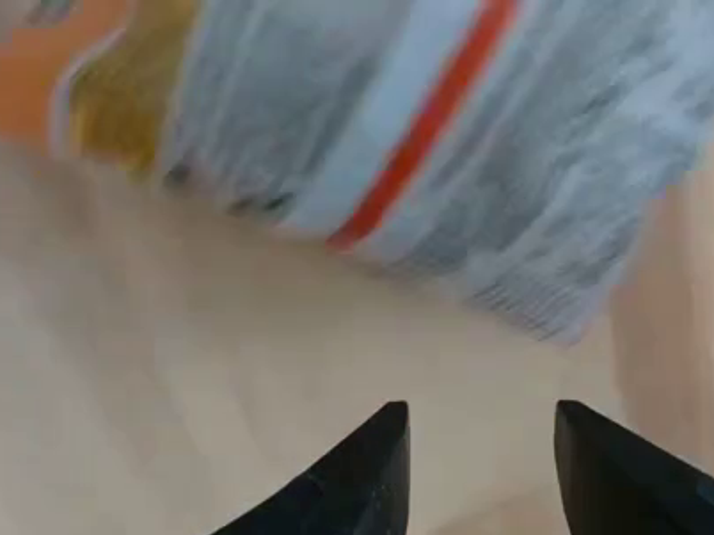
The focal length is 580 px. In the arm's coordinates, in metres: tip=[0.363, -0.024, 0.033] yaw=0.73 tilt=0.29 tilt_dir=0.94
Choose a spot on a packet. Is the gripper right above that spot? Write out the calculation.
Packet: pixel (457, 135)
Where the gripper would land: (429, 346)
Gap right in the picture ≈ -0.008 m, ignoring height (the point only appears right of the landing spot because of the viewpoint)
Gap up in the picture ≈ 0.051 m
Picture right, in the arm's axes = (cos(yaw), sin(yaw)) = (cos(0.73), sin(0.73)) = (0.745, 0.667)
Picture up, in the arm's axes = (-sin(yaw), cos(yaw)) = (-0.667, 0.745)
Move = gap right × picture right + gap up × picture up = -0.008 × (0.745, 0.667) + 0.051 × (-0.667, 0.745) = (-0.040, 0.033) m
Target = tip + move = (0.363, -0.024) + (-0.040, 0.033) = (0.323, 0.009) m
Distance to move = √((-0.040)² + 0.033²) = 0.052 m
Lined up (within 0.02 m)? 0.052 ≥ 0.02, so no
